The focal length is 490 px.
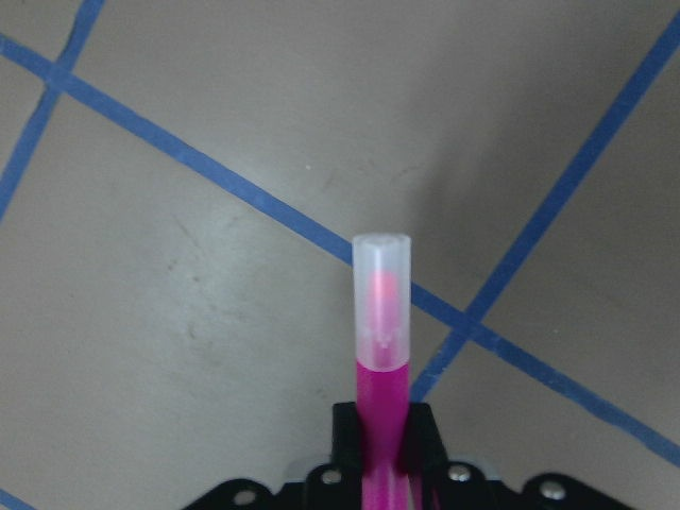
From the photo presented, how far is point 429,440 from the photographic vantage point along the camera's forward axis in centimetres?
13.1

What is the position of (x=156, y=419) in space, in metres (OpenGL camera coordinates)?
(-0.108, -0.094, -0.281)

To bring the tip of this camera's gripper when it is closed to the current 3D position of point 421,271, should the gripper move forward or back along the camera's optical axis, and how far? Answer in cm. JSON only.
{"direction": "forward", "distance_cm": 9.3}

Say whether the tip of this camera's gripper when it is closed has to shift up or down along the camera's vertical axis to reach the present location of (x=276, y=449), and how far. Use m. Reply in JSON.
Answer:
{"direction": "down", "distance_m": 0.053}

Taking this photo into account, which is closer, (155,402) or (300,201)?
(300,201)

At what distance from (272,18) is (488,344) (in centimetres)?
19.7

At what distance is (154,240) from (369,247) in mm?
163

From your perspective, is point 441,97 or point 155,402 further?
point 155,402

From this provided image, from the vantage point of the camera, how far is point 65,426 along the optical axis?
0.286m

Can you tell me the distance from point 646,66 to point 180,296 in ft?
0.844

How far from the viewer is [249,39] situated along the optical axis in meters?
0.239

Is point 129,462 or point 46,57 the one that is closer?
point 46,57

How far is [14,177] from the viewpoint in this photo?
261 mm

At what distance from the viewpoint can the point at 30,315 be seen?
275mm

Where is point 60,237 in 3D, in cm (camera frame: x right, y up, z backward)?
(-15.4, 0.9, -26.5)

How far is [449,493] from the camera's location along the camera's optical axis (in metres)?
0.106

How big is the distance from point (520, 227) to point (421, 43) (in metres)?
0.102

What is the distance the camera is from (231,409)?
0.277m

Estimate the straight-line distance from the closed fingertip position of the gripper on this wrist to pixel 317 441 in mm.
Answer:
129

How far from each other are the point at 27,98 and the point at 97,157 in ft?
0.158

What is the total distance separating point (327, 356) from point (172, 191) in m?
0.120

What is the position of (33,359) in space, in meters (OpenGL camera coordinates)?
(-0.178, -0.060, -0.280)

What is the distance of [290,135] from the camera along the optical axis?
0.246 metres

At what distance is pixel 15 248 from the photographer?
0.268 m

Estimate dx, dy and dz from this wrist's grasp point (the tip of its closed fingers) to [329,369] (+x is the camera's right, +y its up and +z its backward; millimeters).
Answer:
(-20, -4, -107)
